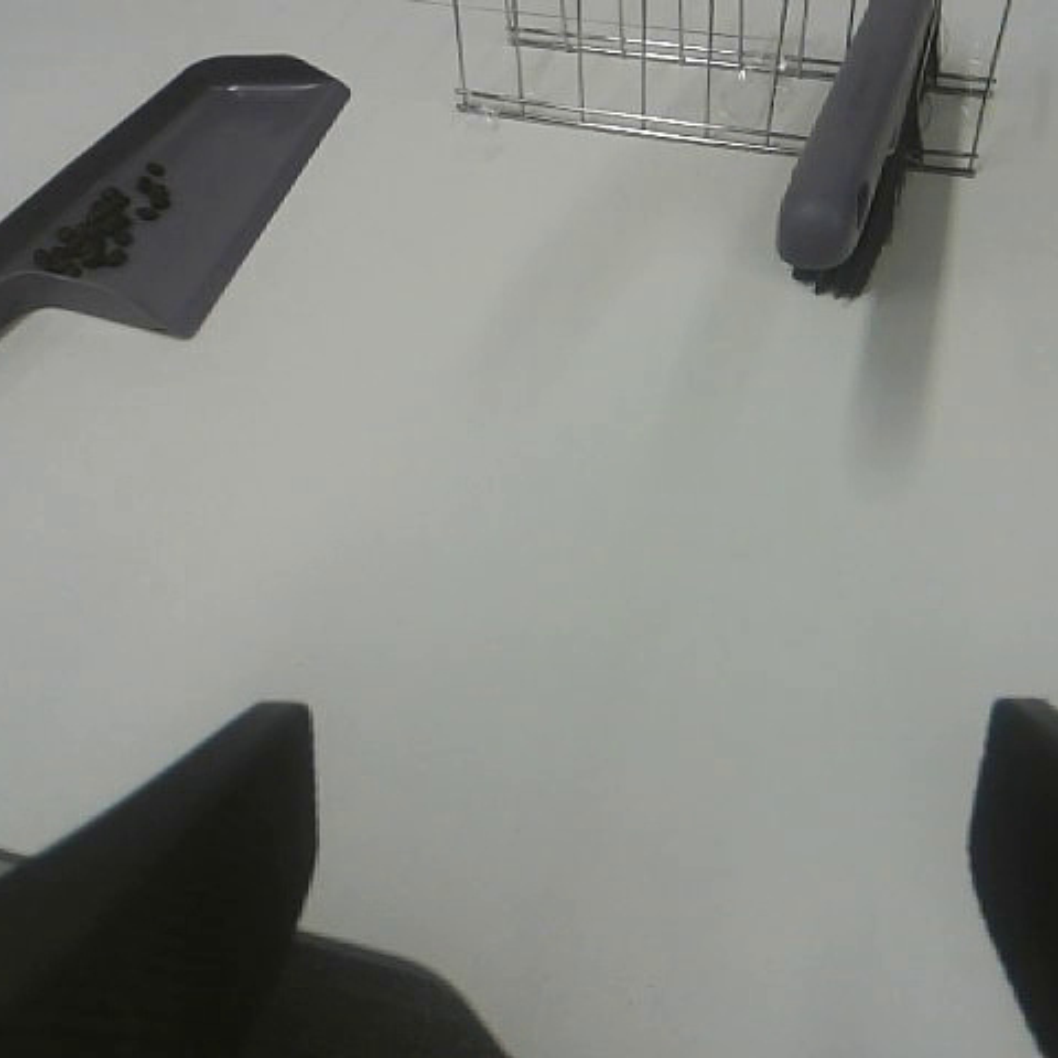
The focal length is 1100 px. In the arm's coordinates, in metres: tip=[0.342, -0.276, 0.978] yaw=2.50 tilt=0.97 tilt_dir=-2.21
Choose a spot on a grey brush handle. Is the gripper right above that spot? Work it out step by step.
Grey brush handle: pixel (856, 131)
Going straight down, the gripper lands: below the picture
Offset right in the picture ≈ 0.082 m
Offset up in the picture ≈ 0.296 m
Picture right, in the arm's axes = (cos(yaw), sin(yaw)) = (cos(2.50), sin(2.50)) = (-0.801, 0.598)
Picture up, in the arm's axes = (-sin(yaw), cos(yaw)) = (-0.598, -0.801)
Move = offset right × picture right + offset up × picture up = 0.082 × (-0.801, 0.598) + 0.296 × (-0.598, -0.801) = (-0.243, -0.188) m
Target = tip + move = (0.342, -0.276) + (-0.243, -0.188) = (0.099, -0.464) m
Length of the move = √((-0.243)² + (-0.188)²) = 0.307 m
Lined up (within 0.02 m)? 0.307 ≥ 0.02, so no
